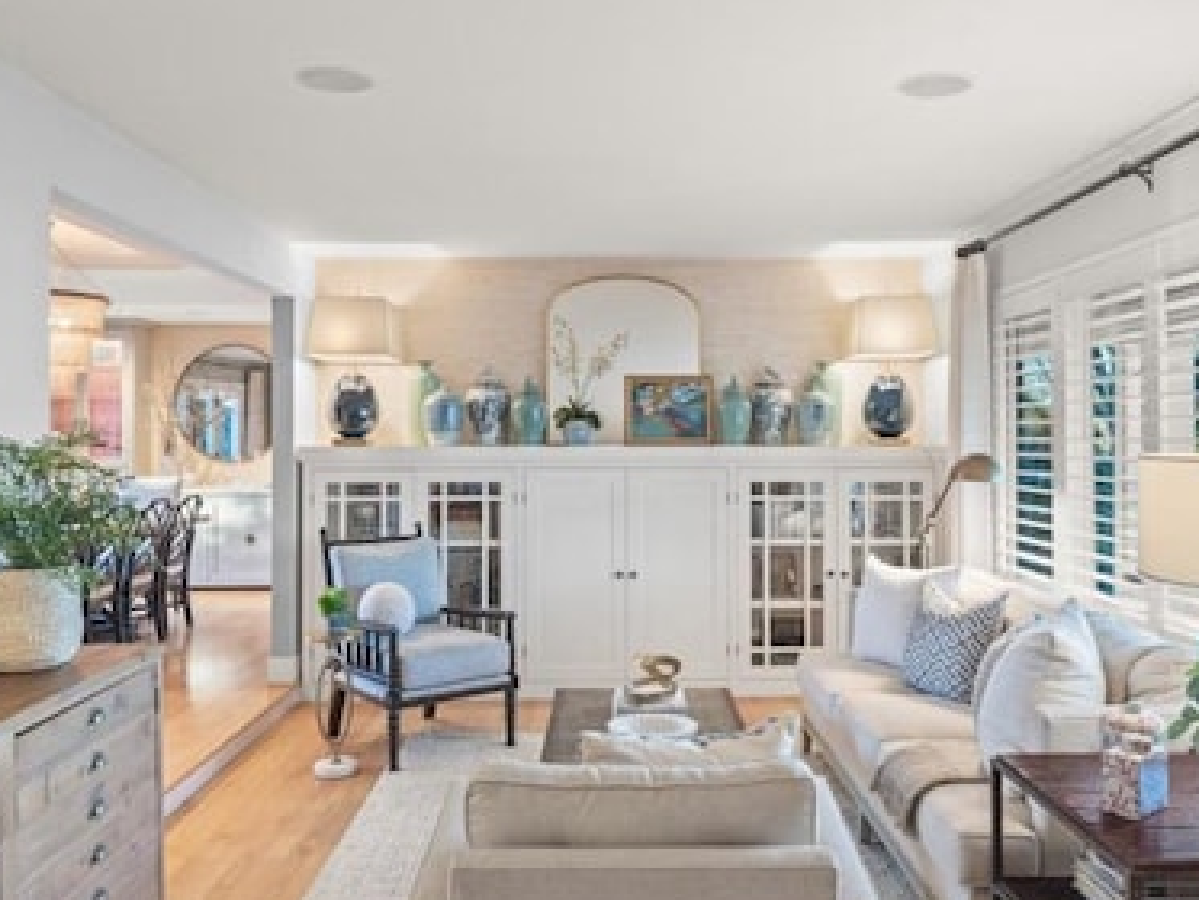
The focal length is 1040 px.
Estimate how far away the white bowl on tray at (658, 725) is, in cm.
332.0
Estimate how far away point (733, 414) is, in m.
5.96
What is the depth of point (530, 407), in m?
5.93
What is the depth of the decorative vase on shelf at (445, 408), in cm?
589.1
